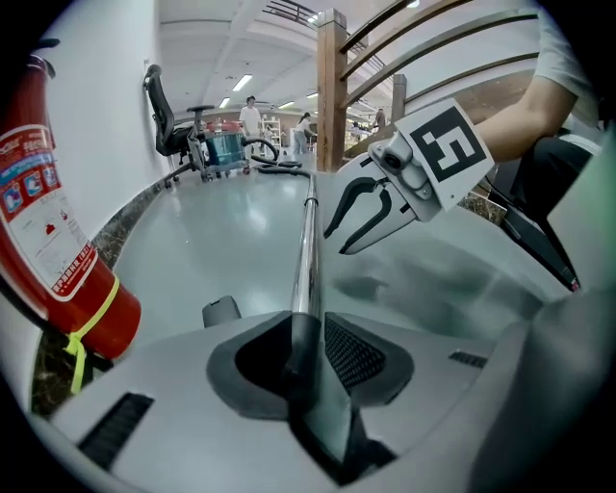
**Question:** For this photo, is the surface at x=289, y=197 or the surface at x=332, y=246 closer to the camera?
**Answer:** surface at x=332, y=246

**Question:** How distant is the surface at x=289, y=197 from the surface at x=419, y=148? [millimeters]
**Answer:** 509

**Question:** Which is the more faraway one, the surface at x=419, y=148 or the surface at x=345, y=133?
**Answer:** surface at x=345, y=133

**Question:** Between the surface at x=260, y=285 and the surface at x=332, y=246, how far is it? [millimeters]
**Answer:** 168

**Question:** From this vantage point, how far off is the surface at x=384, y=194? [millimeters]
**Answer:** 155

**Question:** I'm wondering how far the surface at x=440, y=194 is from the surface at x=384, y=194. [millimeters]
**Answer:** 66

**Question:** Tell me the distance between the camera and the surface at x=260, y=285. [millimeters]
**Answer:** 223

